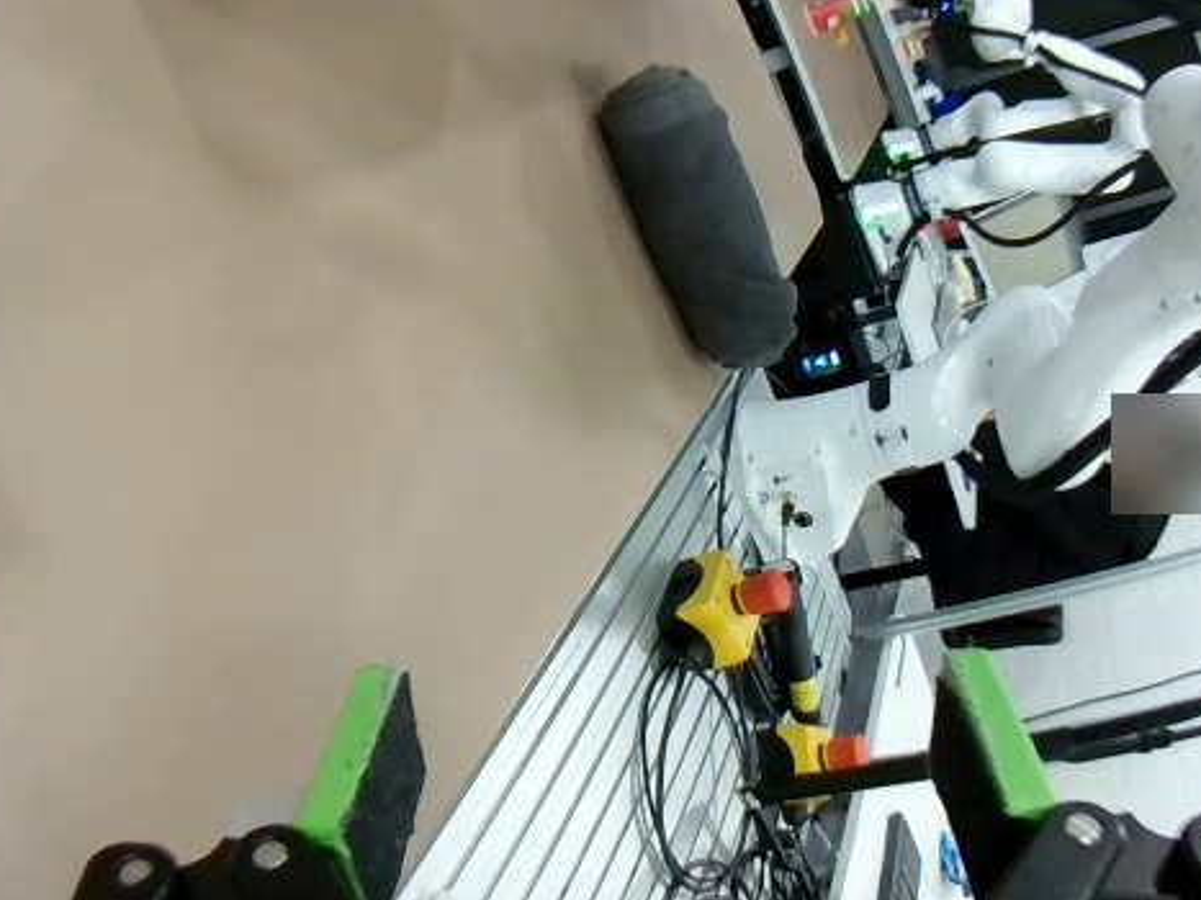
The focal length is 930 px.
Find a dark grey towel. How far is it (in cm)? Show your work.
Pixel: (672, 150)
Opposite edges: (642, 73), (759, 367)
Size in the image = sqrt((759 - 642)^2 + (367 - 73)^2) = 316 px
Actual size: about 21.2 cm
Distance from the camera = focal length * actual size / size in the image = 930 * 21.2 / 316 = 62.4 cm
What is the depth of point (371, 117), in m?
0.387
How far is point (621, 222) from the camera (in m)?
0.590
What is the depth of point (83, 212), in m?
0.245
